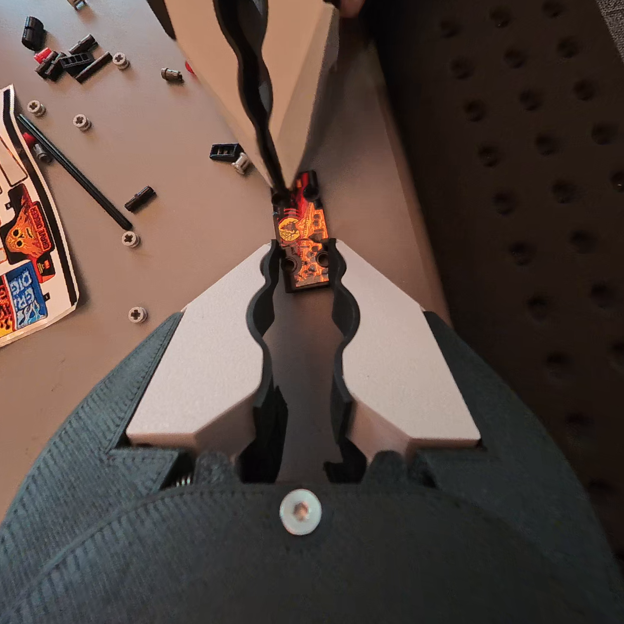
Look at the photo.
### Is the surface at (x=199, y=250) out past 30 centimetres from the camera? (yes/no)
No.

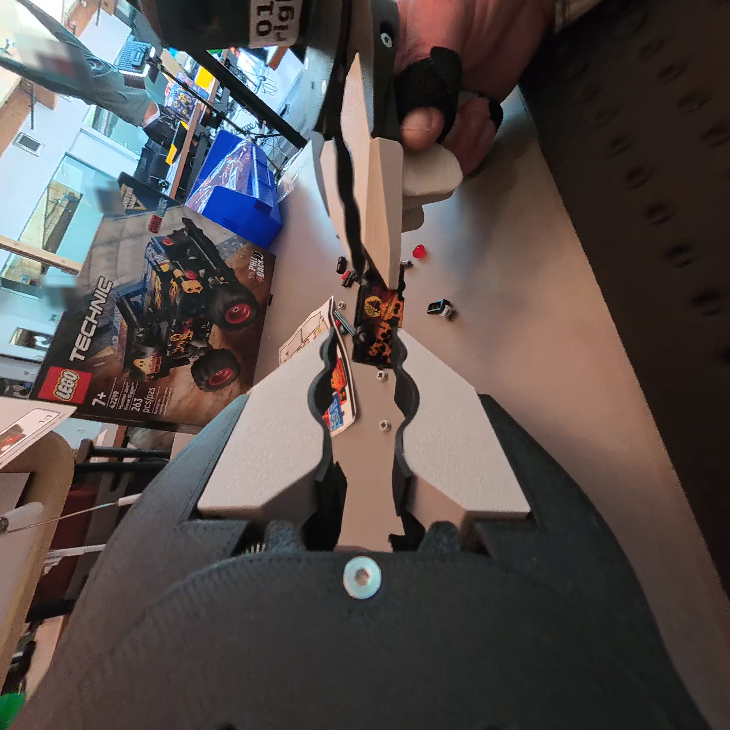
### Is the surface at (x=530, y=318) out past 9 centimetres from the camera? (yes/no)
Yes.

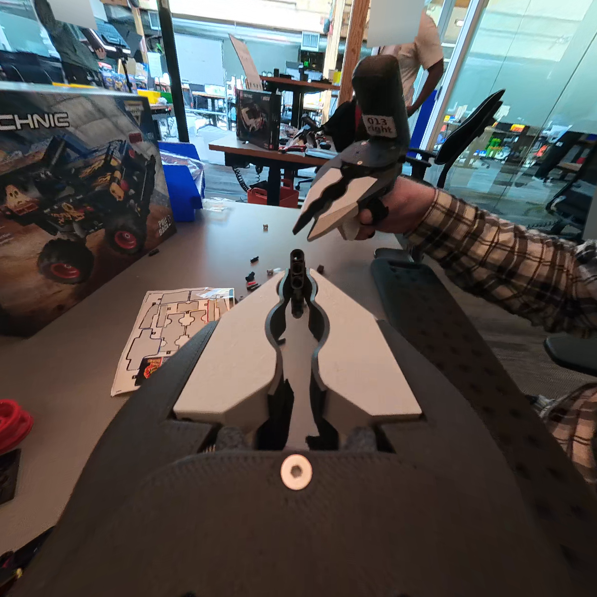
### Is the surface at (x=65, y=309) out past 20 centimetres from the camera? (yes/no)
Yes.

